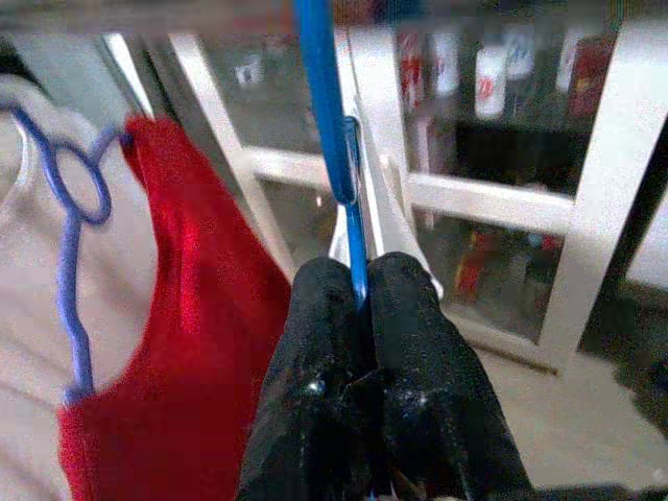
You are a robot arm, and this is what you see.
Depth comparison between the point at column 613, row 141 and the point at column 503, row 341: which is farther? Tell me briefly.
The point at column 503, row 341 sits farther back.
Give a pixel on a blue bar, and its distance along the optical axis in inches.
column 353, row 245, 3.7 inches
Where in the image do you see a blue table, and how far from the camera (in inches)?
I can't spot any blue table.
